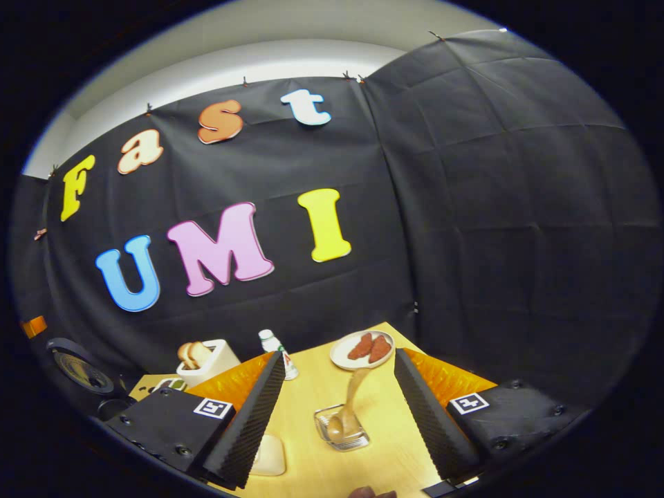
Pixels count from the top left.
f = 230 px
From the camera, how far is the point at <288, 266>?
Answer:
840mm.
Which one is closer up, the point at <496, 163> or the point at <451, 122>?
Answer:
The point at <496, 163>.
Work out how far the point at <277, 95> is from the camera's viewpoint.
Answer:
849mm.
In this image, is the point at <357, 149> over 400mm away from the camera? Return a boolean.
Answer:
True
Work out how far the point at <386, 109> is from the camera's viewpoint.
Answer:
909mm.
